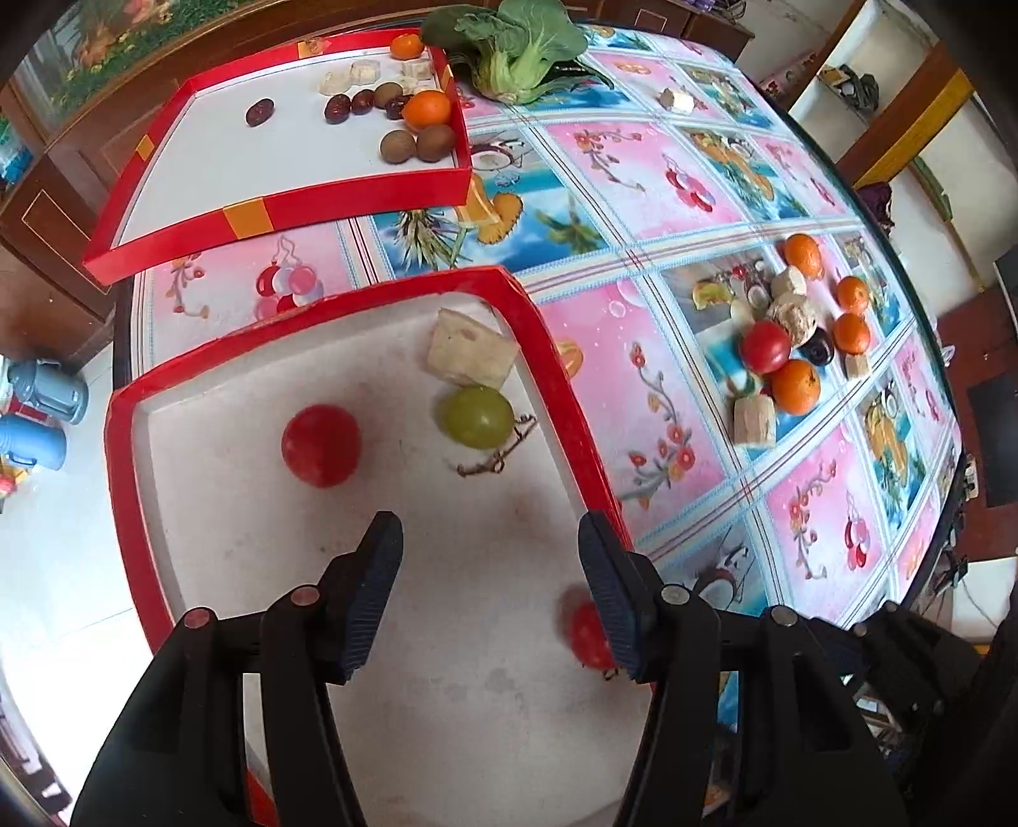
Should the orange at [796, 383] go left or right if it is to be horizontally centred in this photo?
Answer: left
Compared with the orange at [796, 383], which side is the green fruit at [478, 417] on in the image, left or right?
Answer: left
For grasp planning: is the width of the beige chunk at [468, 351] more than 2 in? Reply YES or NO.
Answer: NO
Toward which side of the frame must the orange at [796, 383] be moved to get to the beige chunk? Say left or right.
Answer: left
